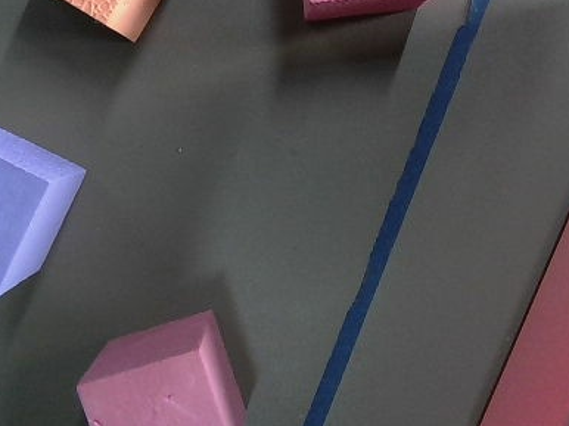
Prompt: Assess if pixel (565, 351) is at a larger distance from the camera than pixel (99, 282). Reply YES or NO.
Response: NO.

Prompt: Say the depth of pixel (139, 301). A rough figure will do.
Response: The depth is 37 centimeters.

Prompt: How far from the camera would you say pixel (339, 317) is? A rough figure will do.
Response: Roughly 37 centimeters from the viewpoint.

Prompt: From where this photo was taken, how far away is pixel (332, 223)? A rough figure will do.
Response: It's roughly 36 centimeters from the lens.

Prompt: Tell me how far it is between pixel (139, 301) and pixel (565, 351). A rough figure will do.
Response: About 21 centimeters apart.

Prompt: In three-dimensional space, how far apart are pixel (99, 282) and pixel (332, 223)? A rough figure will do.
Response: About 13 centimeters.

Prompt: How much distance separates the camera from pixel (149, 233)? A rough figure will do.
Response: 36 centimeters.

